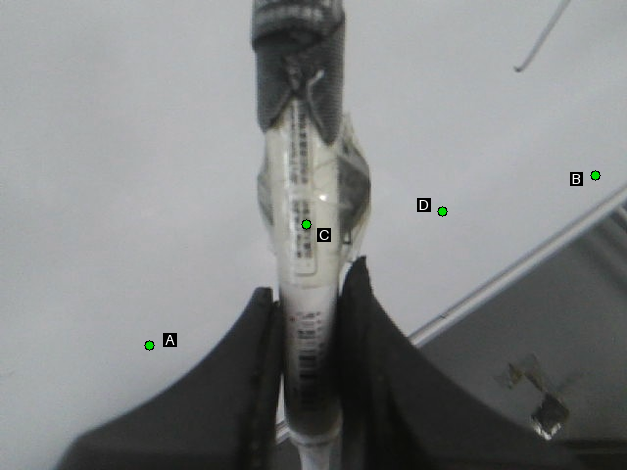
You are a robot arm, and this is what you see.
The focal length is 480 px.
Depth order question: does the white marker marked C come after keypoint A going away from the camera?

no

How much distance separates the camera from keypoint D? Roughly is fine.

35 centimetres

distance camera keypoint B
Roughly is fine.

40 centimetres

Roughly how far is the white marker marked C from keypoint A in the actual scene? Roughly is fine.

23 centimetres

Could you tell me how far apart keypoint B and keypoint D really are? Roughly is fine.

15 centimetres

